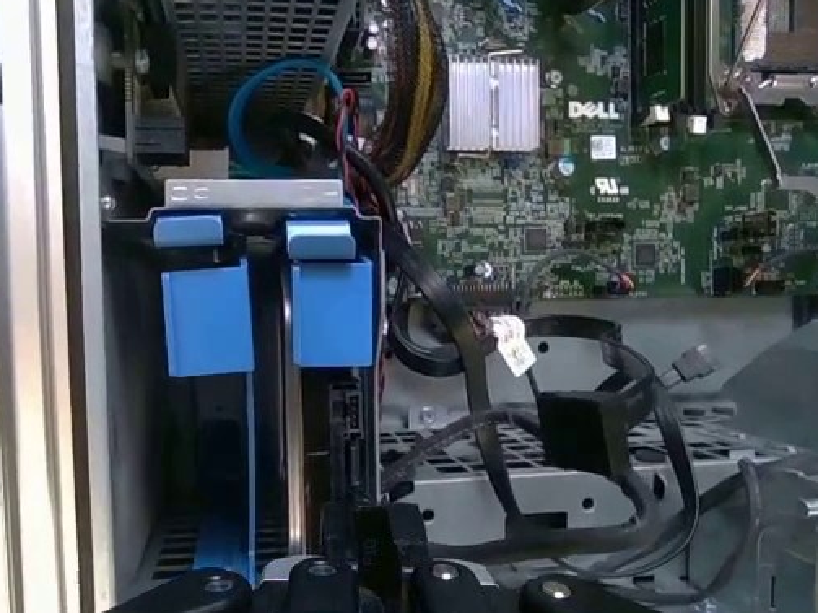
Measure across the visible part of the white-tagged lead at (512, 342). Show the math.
Real size ≈ 2.0 cm
Opposite edges: (503, 316), (523, 373)
Size in the image = sqrt((523 - 503)^2 + (373 - 316)^2) = 60 px
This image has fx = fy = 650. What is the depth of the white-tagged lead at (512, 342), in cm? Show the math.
Distance = focal length * real size / size in the image = 650 * 2.0 / 60 = 21.7 cm
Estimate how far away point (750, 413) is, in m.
0.281
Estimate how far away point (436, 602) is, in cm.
10.3
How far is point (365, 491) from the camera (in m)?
0.173
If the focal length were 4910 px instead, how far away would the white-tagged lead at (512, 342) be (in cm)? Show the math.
Distance = focal length * real size / size in the image = 4910 * 2.0 / 60 = 163.7 cm
